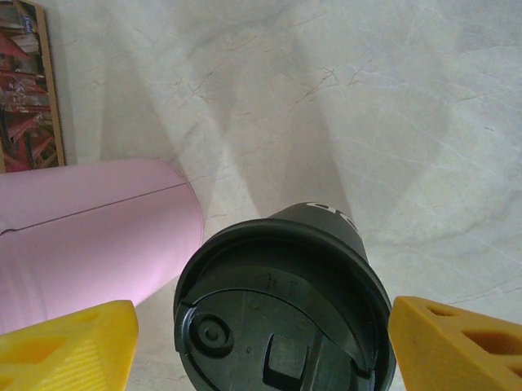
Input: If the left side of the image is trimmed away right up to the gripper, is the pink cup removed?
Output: Yes.
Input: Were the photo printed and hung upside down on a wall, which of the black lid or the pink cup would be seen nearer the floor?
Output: The pink cup.
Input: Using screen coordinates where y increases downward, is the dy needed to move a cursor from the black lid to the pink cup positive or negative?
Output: Negative.
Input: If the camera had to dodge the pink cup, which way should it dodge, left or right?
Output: Right.
